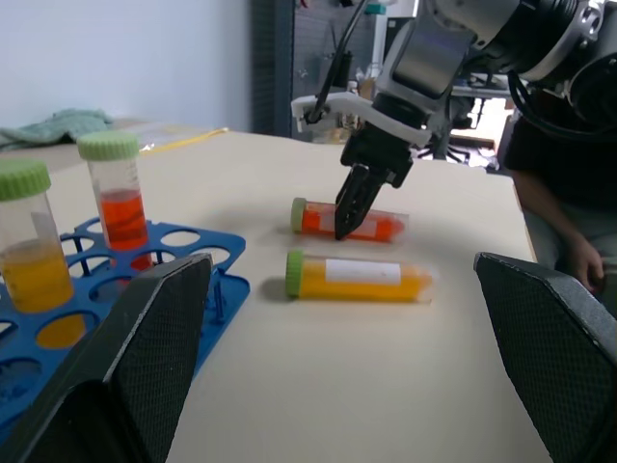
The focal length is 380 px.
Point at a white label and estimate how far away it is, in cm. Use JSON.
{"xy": [339, 270], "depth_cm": 27.9}
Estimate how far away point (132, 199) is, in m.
0.24
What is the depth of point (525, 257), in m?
0.37
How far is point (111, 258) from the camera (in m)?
0.25
